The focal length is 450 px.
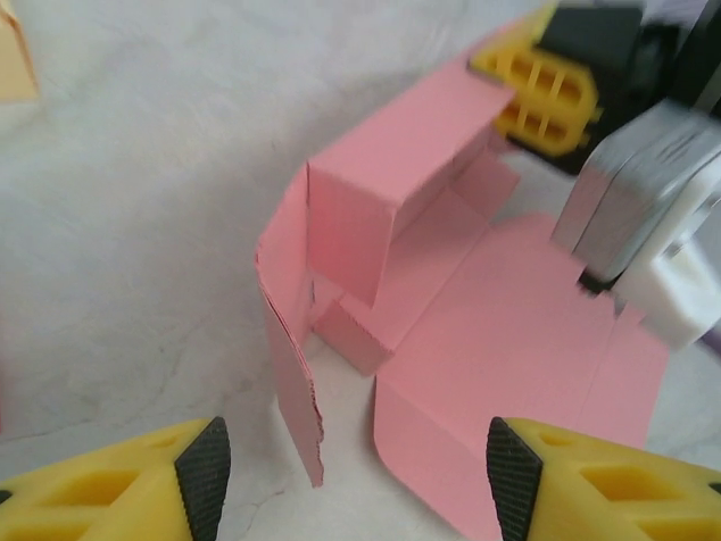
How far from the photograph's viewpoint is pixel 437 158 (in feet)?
0.527

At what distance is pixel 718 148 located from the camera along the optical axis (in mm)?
125

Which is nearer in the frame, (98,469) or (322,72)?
(98,469)

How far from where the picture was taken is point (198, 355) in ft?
0.667

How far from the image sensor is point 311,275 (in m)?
0.196

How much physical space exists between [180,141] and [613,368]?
29.9 cm

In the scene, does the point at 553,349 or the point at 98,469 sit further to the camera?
the point at 553,349

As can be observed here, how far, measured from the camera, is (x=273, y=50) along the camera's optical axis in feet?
1.069

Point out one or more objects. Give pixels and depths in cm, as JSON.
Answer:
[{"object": "wide panel", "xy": [510, 363], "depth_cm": 25.8}]

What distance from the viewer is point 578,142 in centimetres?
18.7

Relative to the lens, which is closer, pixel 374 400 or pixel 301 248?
pixel 301 248

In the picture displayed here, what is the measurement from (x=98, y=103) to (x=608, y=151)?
10.33 inches

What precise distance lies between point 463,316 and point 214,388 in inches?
5.66

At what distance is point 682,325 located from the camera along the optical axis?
136mm

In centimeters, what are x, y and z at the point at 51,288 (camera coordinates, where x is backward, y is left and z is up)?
(-19.6, 13.8, -0.8)

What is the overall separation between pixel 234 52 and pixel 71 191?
15.6 cm

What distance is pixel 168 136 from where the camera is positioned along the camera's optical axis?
0.845ft

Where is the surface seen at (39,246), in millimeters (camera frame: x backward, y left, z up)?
(-203, 149, 11)
